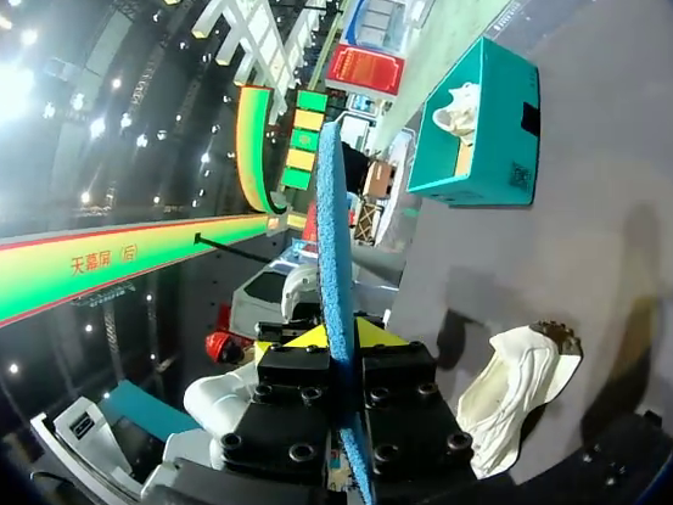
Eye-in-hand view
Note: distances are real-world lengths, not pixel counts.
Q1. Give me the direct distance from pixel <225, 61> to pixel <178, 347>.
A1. 8.63 m

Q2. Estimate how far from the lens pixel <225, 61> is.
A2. 5.11 m

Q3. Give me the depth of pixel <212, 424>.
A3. 0.42 m

